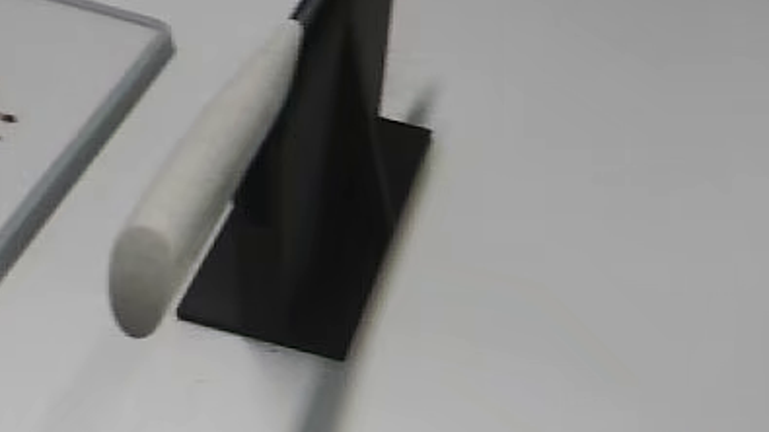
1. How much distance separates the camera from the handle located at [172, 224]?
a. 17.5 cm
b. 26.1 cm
b.
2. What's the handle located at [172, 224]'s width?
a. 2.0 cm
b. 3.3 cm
a.
